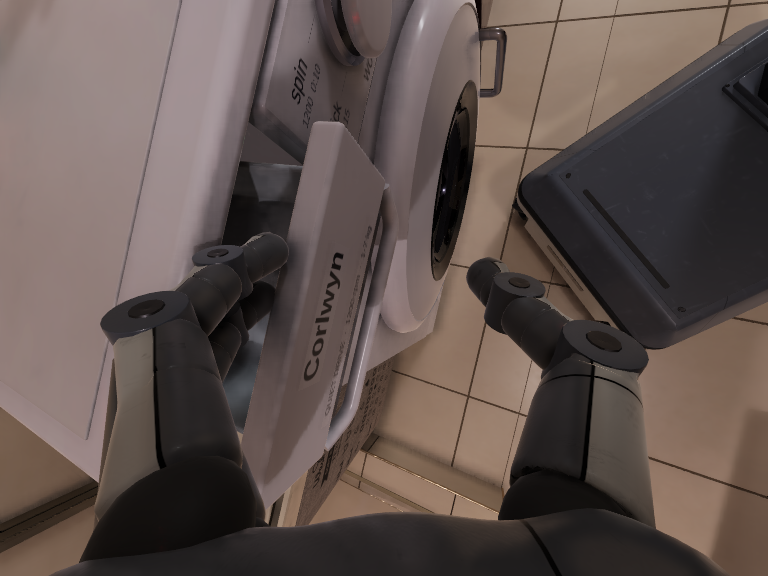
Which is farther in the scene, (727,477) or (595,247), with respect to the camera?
(727,477)

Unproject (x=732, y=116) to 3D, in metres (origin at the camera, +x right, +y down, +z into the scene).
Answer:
(0.645, -0.317, 0.512)

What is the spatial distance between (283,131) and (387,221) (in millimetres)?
82

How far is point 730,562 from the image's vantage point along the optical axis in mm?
663

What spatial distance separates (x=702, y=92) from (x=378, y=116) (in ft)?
2.324

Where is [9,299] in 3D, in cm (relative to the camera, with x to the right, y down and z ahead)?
(-21.5, 0.7, 15.9)

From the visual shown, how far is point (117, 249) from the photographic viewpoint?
12.9 centimetres

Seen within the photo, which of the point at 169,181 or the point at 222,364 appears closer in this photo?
the point at 222,364

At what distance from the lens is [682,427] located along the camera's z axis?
70.5 centimetres

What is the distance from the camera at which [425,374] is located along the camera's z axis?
923 millimetres

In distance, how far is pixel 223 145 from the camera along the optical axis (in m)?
0.122

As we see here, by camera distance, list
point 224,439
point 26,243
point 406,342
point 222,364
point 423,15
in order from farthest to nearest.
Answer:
point 406,342 > point 423,15 > point 26,243 > point 222,364 > point 224,439

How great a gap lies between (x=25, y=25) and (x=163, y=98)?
0.152 metres

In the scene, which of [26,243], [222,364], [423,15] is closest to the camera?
[222,364]

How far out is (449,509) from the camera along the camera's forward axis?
76.6 cm

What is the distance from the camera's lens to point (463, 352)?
0.888 meters

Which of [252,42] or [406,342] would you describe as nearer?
[252,42]

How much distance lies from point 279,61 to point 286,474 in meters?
0.208

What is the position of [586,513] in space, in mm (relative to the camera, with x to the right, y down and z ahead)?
(28, 31, 38)

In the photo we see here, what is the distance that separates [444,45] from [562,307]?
765mm

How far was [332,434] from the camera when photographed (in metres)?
0.188

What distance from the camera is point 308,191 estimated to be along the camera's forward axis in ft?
0.408

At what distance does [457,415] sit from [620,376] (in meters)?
0.921
